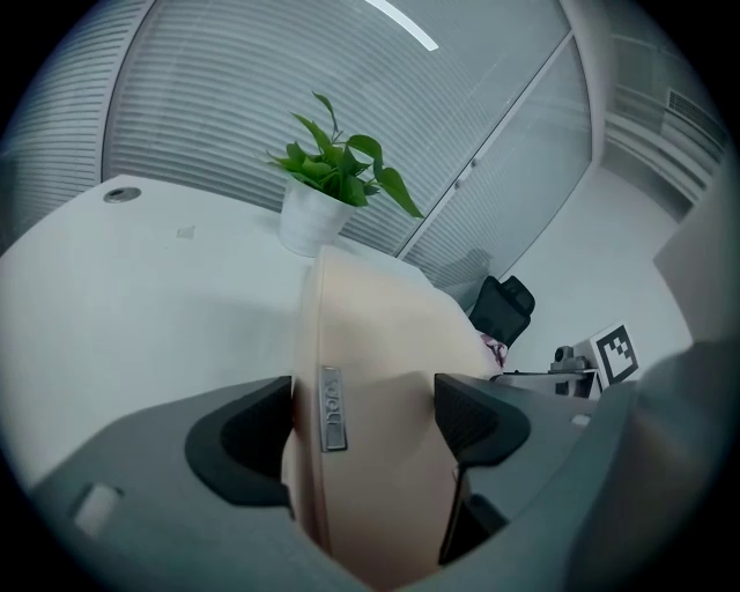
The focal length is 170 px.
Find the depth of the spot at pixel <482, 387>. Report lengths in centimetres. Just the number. 8
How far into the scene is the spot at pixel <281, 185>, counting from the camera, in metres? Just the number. 0.40
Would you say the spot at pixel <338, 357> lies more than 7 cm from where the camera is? Yes
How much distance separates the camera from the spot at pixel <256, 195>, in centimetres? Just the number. 39
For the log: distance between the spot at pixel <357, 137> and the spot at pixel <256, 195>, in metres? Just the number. 0.35
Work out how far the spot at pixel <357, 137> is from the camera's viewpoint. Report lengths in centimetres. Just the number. 20
